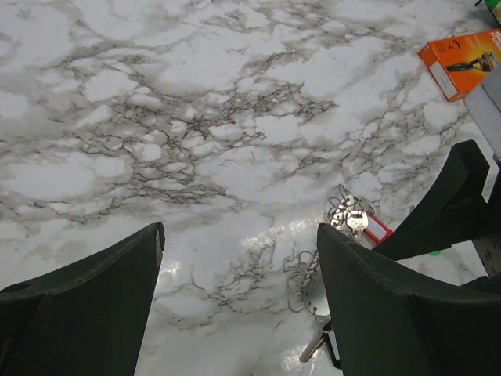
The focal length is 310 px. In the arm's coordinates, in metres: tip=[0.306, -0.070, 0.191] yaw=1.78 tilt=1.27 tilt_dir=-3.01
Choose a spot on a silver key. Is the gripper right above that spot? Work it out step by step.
Silver key: pixel (357, 221)
Going straight down, the gripper lands at: (206, 275)
Offset right in the image ~ 0.176 m
Offset up in the image ~ 0.066 m
Image right, in the arm's axes = (cos(yaw), sin(yaw)) = (cos(1.78), sin(1.78)) = (-0.208, 0.978)
Image up, in the arm's axes = (-sin(yaw), cos(yaw)) = (-0.978, -0.208)
Move = offset right * image right + offset up * image up = 0.176 * (-0.208, 0.978) + 0.066 * (-0.978, -0.208) = (-0.101, 0.158) m
New position = tip + move = (0.306, -0.070) + (-0.101, 0.158) = (0.205, 0.088) m
Length of the move = sqrt((-0.101)**2 + 0.158**2) = 0.188 m
Lined up (within 0.02 m)? 0.188 >= 0.02, so no
